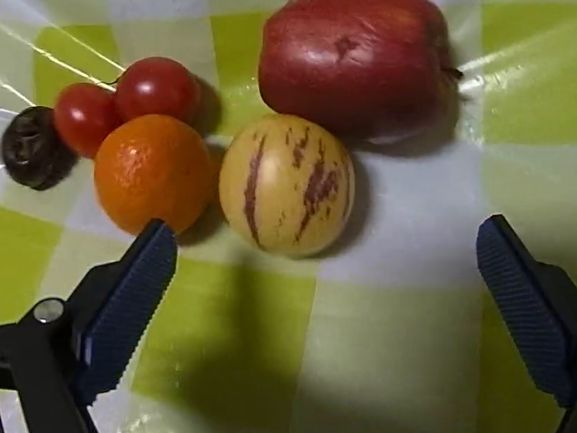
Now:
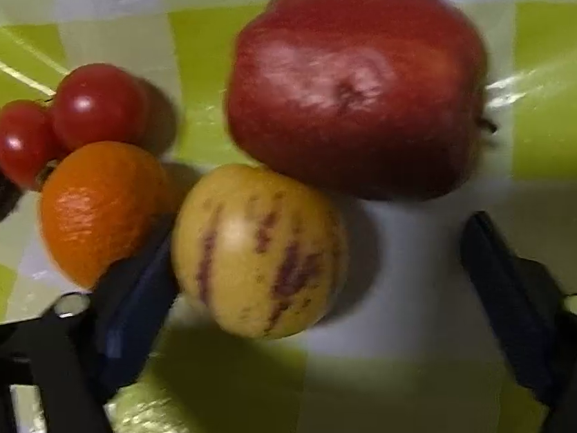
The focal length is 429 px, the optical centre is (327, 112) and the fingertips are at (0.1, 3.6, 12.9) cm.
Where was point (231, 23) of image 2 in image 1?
[261, 20]
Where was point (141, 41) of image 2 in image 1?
[187, 40]
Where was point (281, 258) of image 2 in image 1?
[311, 171]
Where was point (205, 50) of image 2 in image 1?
[240, 47]
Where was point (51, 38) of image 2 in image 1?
[106, 37]
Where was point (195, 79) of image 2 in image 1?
[231, 70]
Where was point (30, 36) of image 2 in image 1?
[87, 35]
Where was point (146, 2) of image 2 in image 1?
[194, 7]
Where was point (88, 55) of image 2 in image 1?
[143, 51]
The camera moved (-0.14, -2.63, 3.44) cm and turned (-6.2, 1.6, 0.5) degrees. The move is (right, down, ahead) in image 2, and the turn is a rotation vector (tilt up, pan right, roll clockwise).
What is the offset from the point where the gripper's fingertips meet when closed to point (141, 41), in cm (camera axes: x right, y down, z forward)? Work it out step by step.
Match in image 1: (187, 40)
Lens distortion: significant, but it mostly cancels in the depth
With the camera's turn undone = (187, 40) rotated by (6.2, -1.6, -0.5) degrees = (169, -8)
Parallax in y = -8 - 41 = -49 px
Pixels from centre = -8 - 112 = -120 px
Depth = (focal length * move down - pixels from centre * move ahead) / parallax = (429 * (-2.63) - (-120) * 3.44) / (-49) = (-1128.27 - (-412.8)) / (-49) = -715.47 / (-49) = 14.6 cm
Right of the camera ~ -6.9 cm
Down from the camera ~ -2.6 cm
From the fingertips = (right, down, depth) - fingertips = (-6.9, -2.6, 14.6) - (0.1, 3.6, 12.9) = (-7.0, -6.2, 1.7) cm
Would closing now pinch that exact spot? no
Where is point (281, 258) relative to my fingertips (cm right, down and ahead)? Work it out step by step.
Match in image 1: (311, 171)
Lens distortion: small
With the camera's turn undone = (311, 171) rotated by (6.2, -1.6, -0.5) degrees = (299, 124)
Parallax in y = 124 - 258 = -134 px
Pixels from centre = 124 - 112 = 12 px
Depth = (focal length * move down - pixels from centre * move ahead) / parallax = (429 * (-2.63) - 12 * 3.44) / (-134) = (-1128.27 - 41.28) / (-134) = -1169.55 / (-134) = 8.7 cm
Right of the camera = (x - centre x) * depth / focal length = (281 - 327) * 8.7 / 429 = -0.9 cm
Down from the camera = (y - centre y) * depth / focal length = (258 - 112) * 8.7 / 429 = 3.0 cm
From the fingertips = (right, down, depth) - fingertips = (-0.9, 3.0, 8.7) - (0.1, 3.6, 12.9) = (-1.0, -0.6, -4.2) cm
Would closing now pinch that exact spot? maybe
